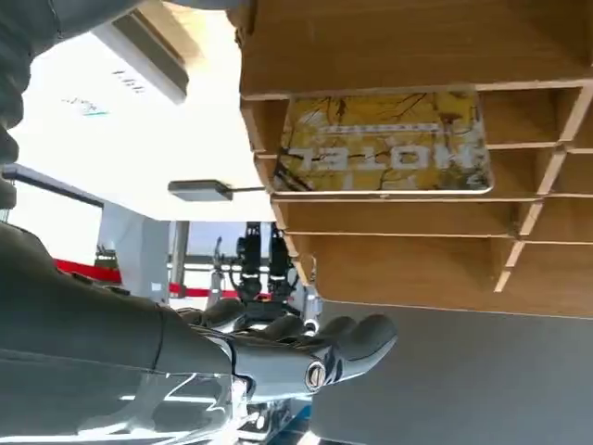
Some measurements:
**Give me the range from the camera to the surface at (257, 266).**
around 2400mm

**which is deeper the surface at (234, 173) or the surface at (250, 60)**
the surface at (234, 173)

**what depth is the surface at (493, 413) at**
around 297mm

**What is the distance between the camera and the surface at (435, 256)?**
around 224mm

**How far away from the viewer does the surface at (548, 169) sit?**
around 134mm

